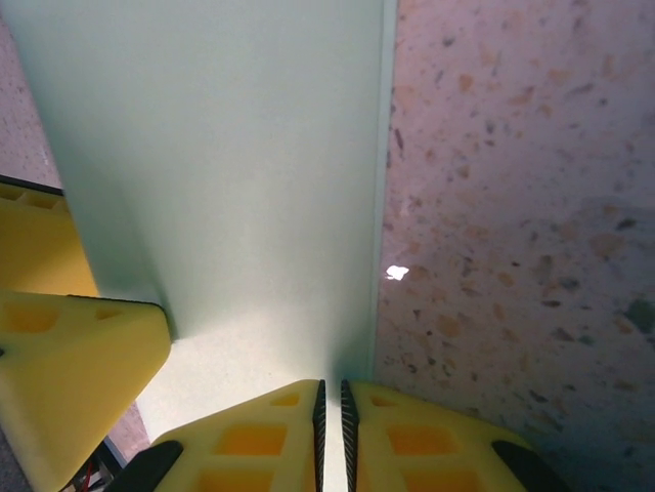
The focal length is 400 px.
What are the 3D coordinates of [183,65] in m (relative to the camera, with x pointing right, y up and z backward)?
(-0.028, 0.035, -0.076)

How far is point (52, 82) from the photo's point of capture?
0.323 ft

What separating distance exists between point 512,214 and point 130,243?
0.104 metres

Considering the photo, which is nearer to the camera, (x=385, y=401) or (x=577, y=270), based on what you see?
(x=577, y=270)

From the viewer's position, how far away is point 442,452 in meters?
0.066

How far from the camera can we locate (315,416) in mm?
75

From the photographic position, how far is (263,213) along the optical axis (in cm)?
8.0

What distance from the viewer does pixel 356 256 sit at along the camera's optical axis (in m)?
0.073

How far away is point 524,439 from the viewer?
6.5 centimetres

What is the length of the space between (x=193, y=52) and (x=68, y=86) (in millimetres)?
45

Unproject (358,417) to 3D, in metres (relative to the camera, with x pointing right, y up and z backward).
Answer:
(0.005, -0.030, -0.071)

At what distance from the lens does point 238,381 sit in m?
0.113

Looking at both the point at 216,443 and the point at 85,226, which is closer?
the point at 216,443

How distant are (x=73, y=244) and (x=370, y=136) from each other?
0.371 feet

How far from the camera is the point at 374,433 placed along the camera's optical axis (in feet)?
0.213

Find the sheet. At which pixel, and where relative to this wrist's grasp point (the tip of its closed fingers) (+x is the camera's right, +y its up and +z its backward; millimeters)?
[225, 154], offset (-22, 54, 13)

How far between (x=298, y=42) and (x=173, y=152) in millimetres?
41

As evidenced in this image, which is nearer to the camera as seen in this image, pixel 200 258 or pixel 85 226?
pixel 200 258
